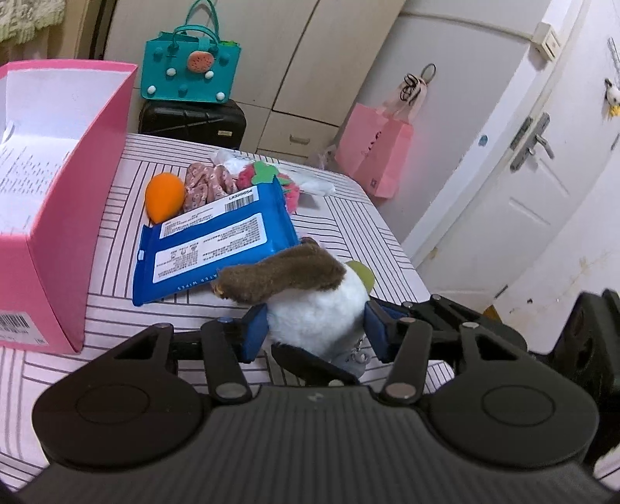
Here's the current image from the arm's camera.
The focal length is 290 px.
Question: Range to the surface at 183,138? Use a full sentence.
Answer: The camera sees the surface at 183,138 at a depth of 814 millimetres.

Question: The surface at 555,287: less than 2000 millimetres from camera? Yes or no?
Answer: Yes

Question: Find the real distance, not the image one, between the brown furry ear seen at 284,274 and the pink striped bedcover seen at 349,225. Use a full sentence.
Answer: The real-world distance between the brown furry ear seen at 284,274 and the pink striped bedcover seen at 349,225 is approximately 258 millimetres.

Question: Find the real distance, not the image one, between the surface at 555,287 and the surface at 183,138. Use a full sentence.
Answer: The surface at 555,287 and the surface at 183,138 sit about 1837 millimetres from each other.

